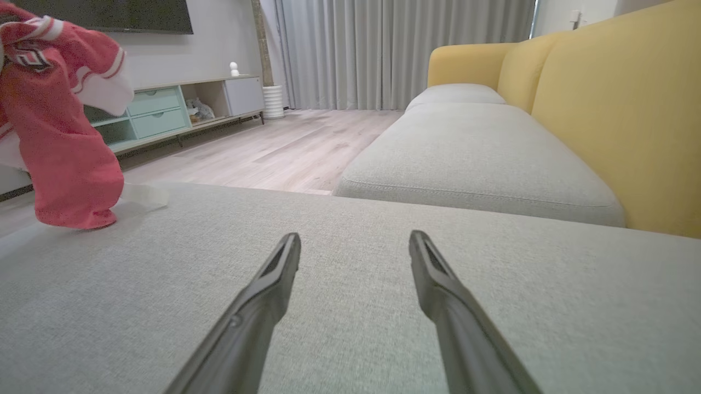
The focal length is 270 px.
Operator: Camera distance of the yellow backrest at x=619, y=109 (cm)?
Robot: The camera is 56.0 cm from the yellow backrest at x=619, y=109.
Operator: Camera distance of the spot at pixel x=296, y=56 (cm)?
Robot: The camera is 354.5 cm from the spot at pixel x=296, y=56.
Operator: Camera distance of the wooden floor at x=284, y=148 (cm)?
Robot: The camera is 209.0 cm from the wooden floor at x=284, y=148.
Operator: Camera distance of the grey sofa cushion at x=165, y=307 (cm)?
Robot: The camera is 22.3 cm from the grey sofa cushion at x=165, y=307.
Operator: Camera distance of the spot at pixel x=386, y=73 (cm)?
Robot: The camera is 329.8 cm from the spot at pixel x=386, y=73.
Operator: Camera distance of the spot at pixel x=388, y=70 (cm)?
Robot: The camera is 328.0 cm from the spot at pixel x=388, y=70.
